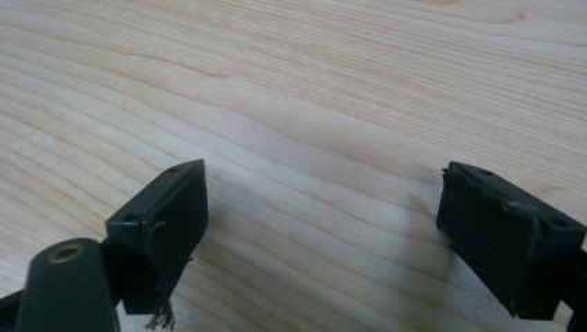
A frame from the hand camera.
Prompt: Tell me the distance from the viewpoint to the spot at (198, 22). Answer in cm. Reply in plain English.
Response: Looking through the camera, the spot at (198, 22) is about 15.2 cm away.

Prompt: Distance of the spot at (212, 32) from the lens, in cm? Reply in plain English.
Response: The z-distance from the camera to the spot at (212, 32) is 14.9 cm.

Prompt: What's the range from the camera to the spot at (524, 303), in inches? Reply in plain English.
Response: From the lens, the spot at (524, 303) is about 2.5 in away.

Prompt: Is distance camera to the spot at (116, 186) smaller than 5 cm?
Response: no

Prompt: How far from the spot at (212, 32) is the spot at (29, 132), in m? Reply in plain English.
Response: The vector from the spot at (29, 132) to the spot at (212, 32) has a length of 0.089 m.

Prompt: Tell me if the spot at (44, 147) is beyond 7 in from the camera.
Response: no

